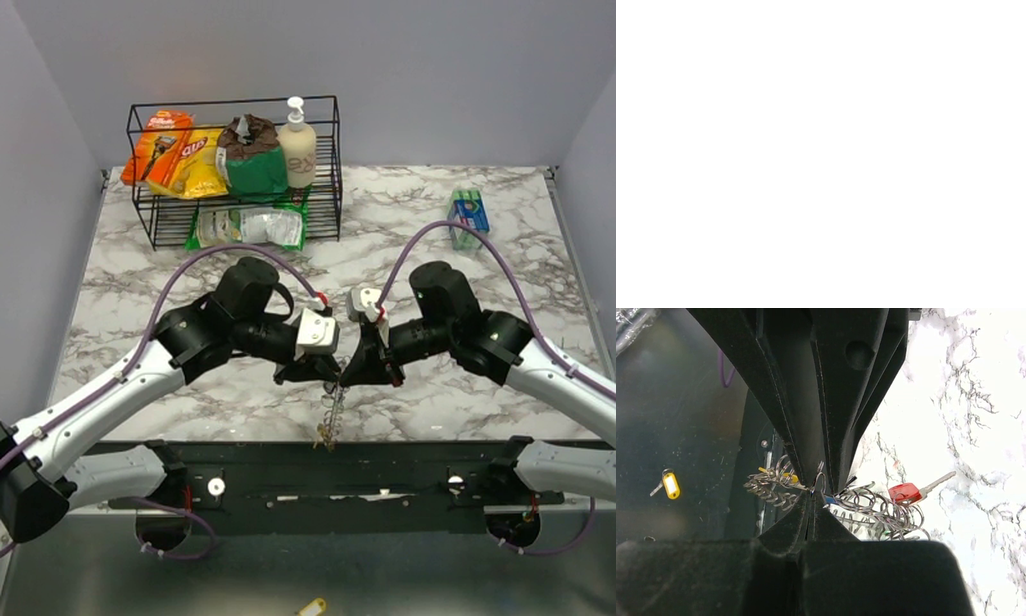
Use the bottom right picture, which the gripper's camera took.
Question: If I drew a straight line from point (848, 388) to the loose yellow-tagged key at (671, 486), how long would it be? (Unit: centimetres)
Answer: 44.2 cm

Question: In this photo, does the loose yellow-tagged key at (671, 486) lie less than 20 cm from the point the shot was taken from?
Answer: No

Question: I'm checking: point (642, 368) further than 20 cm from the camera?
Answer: Yes

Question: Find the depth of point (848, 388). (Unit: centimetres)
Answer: 8.1 cm

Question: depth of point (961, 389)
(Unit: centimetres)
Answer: 36.7 cm

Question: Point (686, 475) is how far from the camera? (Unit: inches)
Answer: 16.9 in

